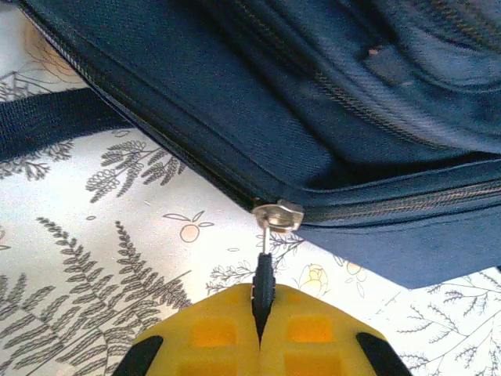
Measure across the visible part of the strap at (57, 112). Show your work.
Actual span ≈ 1.9 cm
Endpoints: (52, 93), (64, 139)
Span in pixels = √((64 − 52)² + (139 − 93)²) = 48 px
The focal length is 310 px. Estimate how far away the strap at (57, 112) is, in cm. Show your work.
Depth = focal length × actual span ÷ span in pixels = 310 × 1.9 ÷ 48 = 12.3 cm
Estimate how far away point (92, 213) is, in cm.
12.5
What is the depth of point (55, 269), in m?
0.116
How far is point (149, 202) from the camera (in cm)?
13.4
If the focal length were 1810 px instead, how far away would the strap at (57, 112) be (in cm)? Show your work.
Depth = focal length × actual span ÷ span in pixels = 1810 × 1.9 ÷ 48 = 71.6 cm
